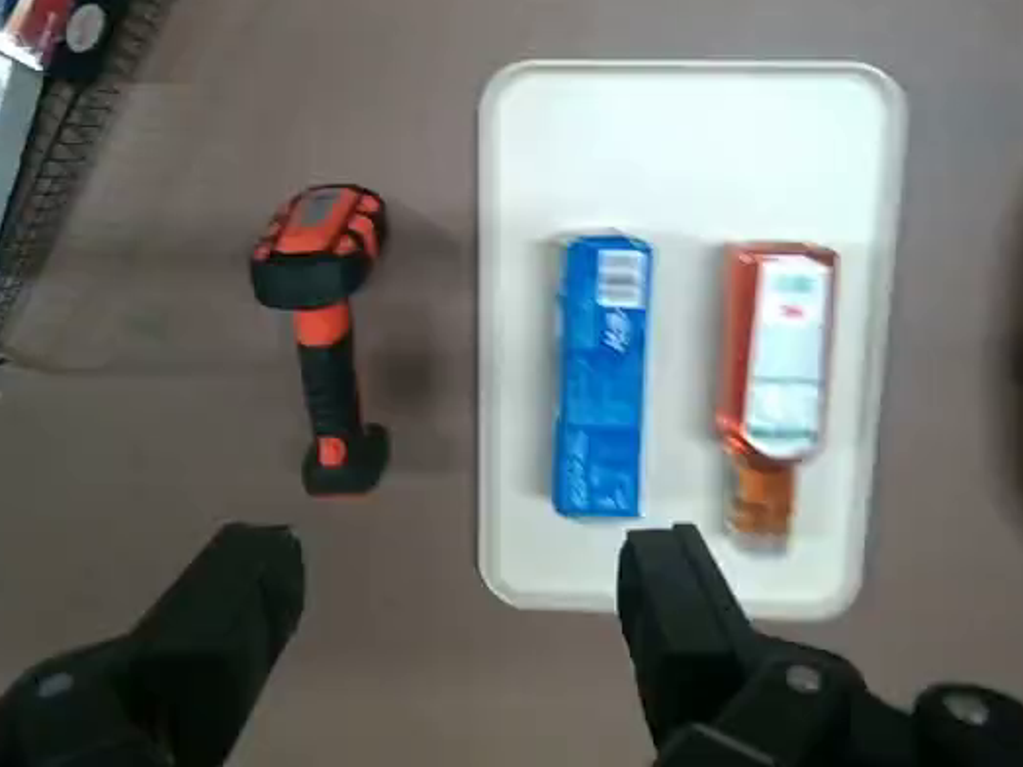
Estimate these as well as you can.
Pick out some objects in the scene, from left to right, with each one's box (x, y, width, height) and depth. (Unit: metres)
1. orange black power drill: [250, 186, 139, 311]; 0.435 m
2. white tray: [477, 63, 429, 557]; 0.490 m
3. blue box: [554, 233, 99, 286]; 0.451 m

